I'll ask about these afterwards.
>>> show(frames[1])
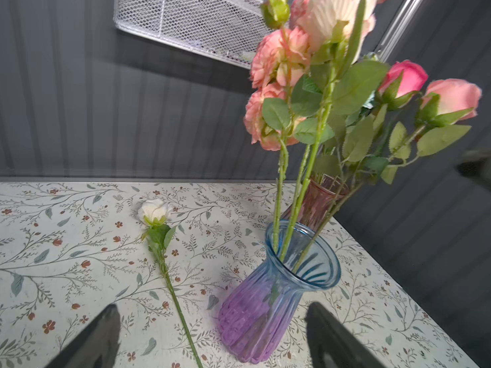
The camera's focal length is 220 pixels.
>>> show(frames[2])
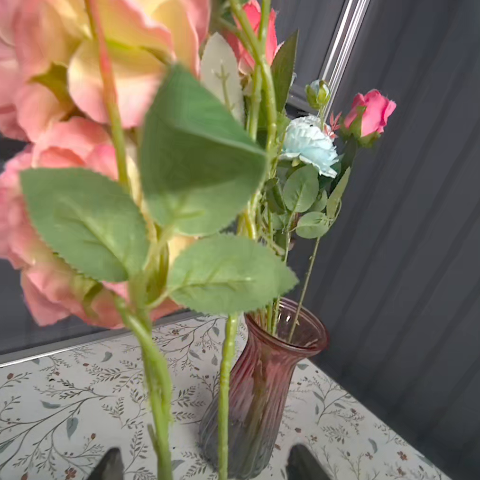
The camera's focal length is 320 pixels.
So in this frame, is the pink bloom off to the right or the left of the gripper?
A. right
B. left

A. right

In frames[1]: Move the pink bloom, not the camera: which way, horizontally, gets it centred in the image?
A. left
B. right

A. left

